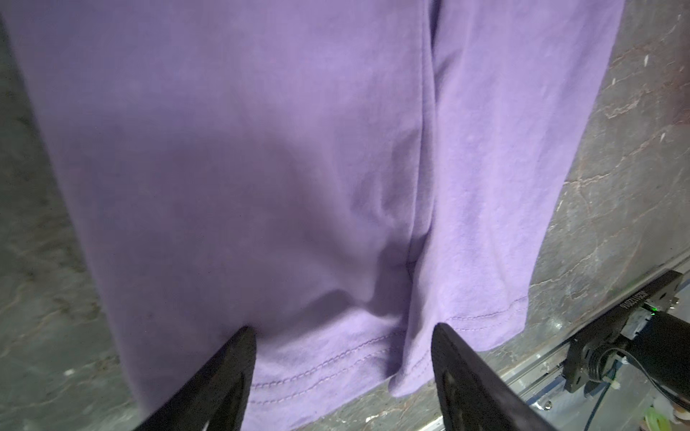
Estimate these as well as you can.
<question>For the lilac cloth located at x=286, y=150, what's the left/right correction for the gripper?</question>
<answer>Left: 0.018 metres</answer>
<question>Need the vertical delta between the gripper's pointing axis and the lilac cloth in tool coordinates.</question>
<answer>Up: 0.067 metres</answer>
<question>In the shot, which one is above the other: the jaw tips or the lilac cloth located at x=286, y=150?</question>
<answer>The lilac cloth located at x=286, y=150</answer>
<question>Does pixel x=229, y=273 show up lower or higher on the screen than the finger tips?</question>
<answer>Higher</answer>
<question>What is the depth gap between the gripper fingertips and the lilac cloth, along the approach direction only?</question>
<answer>0.018 metres</answer>
